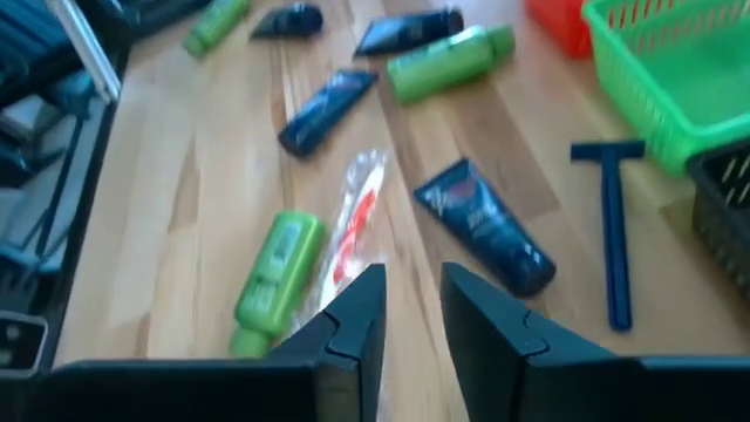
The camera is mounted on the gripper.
<question>is the wrapped stick on the gripper's right side
(yes/no)</question>
<answer>No</answer>
<question>How far is it from the fingertips to the dark tube?</question>
<answer>114 millimetres</answer>
<question>Forward gap along the gripper's pointing direction between gripper tips and the wrapped stick?</question>
<answer>149 millimetres</answer>
